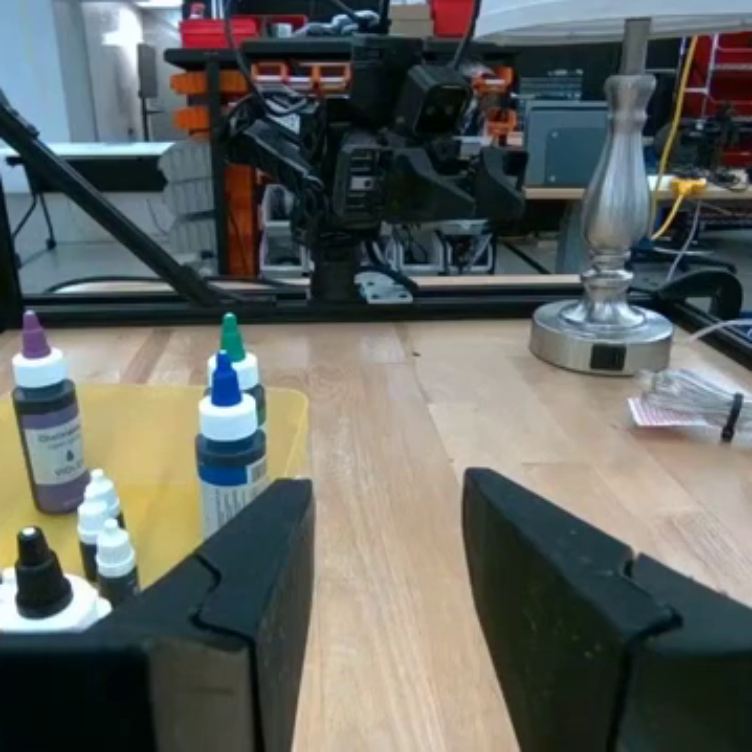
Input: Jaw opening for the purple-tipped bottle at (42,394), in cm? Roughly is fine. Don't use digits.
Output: Three centimetres.
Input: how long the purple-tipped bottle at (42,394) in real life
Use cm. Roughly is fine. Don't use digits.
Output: Twelve centimetres.
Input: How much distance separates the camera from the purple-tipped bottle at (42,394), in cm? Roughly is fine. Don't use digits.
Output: Thirty-seven centimetres.
